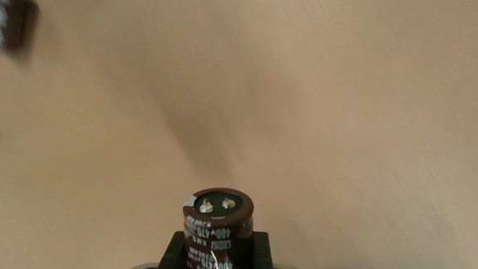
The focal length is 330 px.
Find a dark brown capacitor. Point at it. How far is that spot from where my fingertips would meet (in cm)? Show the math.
Where the fingertips would meet: pixel (220, 262), depth ≈ 16.4 cm
Dark brown capacitor: pixel (218, 214), depth ≈ 13.0 cm
Forward = object depth - fingertip depth = 13.0 - 16.4 = -3.4 cm
Right of the fingertips ≈ 0.1 cm
Down from the fingertips ≈ -3.2 cm
Total distance = √(forward² + right² + down²) = √((-3.4)² + 0.1² + (-3.2)²) = 4.7 cm
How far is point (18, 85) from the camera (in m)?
0.273
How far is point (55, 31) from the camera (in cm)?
25.5
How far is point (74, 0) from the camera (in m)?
0.246
